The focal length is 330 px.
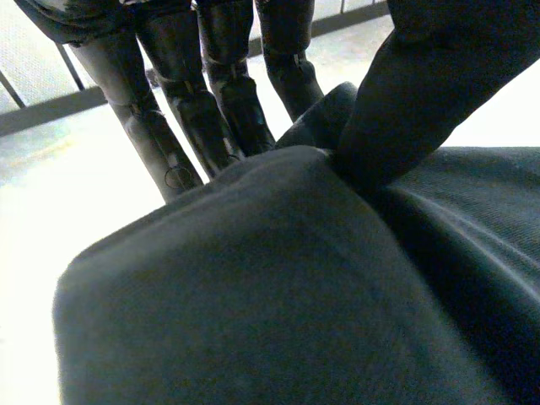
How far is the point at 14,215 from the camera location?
40.97 inches

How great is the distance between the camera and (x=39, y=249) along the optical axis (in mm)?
956

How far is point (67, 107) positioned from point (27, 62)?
20.4 centimetres

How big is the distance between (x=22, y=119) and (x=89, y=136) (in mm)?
315

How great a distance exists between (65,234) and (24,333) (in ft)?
0.951

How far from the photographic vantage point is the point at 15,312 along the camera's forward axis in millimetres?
842

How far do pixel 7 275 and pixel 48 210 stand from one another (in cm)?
22.6

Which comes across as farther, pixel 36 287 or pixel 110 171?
pixel 110 171

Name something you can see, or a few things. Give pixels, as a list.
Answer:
- dark cloth (254, 295)

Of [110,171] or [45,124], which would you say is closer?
[110,171]

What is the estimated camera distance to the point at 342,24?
5.855ft

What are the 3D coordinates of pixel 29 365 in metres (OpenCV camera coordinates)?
(-0.564, 0.375, 0.766)

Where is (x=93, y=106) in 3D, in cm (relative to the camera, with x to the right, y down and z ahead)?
(-76.4, -42.5, 141.6)

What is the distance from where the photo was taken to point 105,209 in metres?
1.033

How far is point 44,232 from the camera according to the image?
992mm

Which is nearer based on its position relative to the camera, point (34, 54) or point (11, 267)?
point (11, 267)

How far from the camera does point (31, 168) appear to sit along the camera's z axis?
117.8 cm

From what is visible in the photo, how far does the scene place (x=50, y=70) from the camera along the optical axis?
1.279 m
